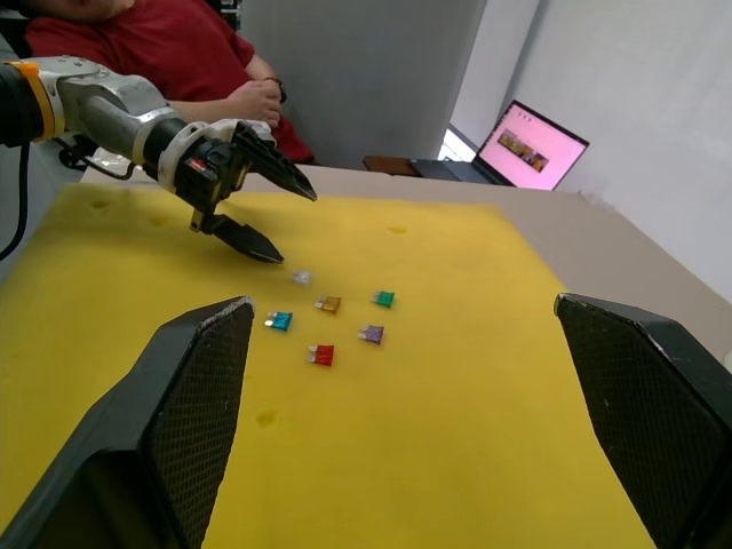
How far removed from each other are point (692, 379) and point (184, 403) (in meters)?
0.073

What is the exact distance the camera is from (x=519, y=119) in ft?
4.448

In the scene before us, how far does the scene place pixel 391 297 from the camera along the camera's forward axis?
0.400 meters

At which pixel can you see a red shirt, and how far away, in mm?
(149,47), 884 mm

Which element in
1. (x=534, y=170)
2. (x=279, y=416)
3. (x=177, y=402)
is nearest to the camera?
(x=177, y=402)

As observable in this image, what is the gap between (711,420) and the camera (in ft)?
0.197

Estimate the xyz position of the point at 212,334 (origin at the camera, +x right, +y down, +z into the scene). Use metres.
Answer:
(-0.027, 0.010, 0.078)

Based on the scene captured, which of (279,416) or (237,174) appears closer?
(279,416)

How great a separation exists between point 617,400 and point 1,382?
315 mm

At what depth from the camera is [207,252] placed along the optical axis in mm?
400

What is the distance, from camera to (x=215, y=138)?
0.359 m

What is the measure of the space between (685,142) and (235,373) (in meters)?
1.194

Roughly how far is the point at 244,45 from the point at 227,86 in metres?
0.149

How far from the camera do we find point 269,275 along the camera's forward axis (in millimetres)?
393

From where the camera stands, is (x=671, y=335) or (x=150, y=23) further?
(x=150, y=23)

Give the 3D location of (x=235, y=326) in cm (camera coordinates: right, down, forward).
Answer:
(-2.7, 1.0, 9.2)

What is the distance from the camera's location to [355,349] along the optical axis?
34.3 centimetres

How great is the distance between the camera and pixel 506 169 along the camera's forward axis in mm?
1368
